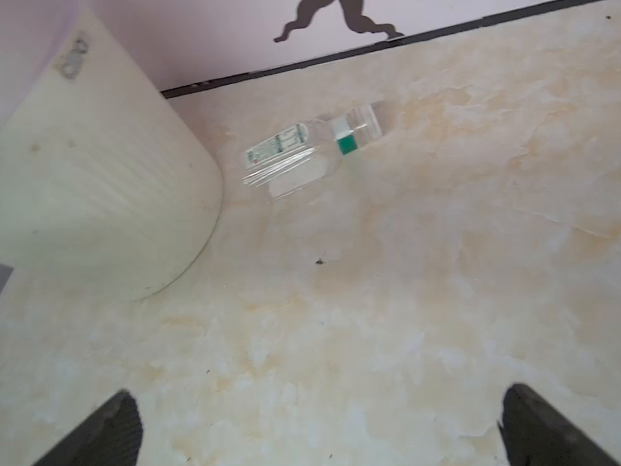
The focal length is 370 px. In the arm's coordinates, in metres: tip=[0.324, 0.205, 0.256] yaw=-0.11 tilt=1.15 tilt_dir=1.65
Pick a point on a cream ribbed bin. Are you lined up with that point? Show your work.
Cream ribbed bin: at (60, 178)
Spot straight below the gripper: (446, 460)
Error right in the picture: about -0.246 m
Error up in the picture: about 0.180 m
Picture right, in the arm's axes = (cos(yaw), sin(yaw)) = (cos(-0.11), sin(-0.11)) = (0.994, -0.110)
Picture up, in the arm's axes = (-sin(yaw), cos(yaw)) = (0.110, 0.994)
Move = error right * picture right + error up * picture up = -0.246 * (0.994, -0.110) + 0.180 * (0.110, 0.994) = (-0.225, 0.206) m
Goal = tip + move = (0.324, 0.205) + (-0.225, 0.206) = (0.099, 0.411) m
Distance to move = sqrt((-0.225)^2 + 0.206^2) = 0.305 m
Lined up (within 0.02 m)? 0.305 >= 0.02, so no
